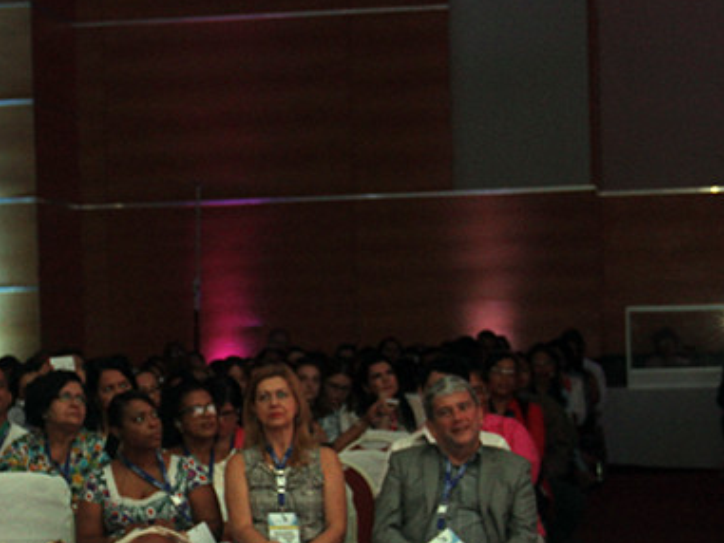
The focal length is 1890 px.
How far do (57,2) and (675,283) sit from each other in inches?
210

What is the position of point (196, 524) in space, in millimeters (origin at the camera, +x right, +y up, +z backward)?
(-508, -784, -5793)

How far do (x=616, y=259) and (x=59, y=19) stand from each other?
4.79m

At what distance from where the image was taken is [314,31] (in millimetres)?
15020

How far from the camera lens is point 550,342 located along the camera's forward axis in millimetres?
14002

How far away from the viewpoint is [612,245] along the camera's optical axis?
50.4 feet

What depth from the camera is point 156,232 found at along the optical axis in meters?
15.1

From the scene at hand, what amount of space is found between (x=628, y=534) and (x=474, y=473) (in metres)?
6.02

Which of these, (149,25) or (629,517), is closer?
(629,517)

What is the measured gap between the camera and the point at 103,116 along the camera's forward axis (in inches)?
596

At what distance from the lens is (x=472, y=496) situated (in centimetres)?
553

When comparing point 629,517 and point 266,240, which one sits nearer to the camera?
point 629,517

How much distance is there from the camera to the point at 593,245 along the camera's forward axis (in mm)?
14842

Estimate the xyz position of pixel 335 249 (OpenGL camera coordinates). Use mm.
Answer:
(-213, 171, -14963)

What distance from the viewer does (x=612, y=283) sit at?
1537 cm

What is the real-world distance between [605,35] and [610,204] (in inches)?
52.3

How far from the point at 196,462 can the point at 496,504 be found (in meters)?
1.04

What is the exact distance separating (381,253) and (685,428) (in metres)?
2.76

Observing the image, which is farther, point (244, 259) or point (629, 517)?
point (244, 259)

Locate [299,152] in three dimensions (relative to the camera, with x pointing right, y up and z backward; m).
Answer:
(-0.50, 0.94, -15.04)

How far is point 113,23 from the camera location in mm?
15138
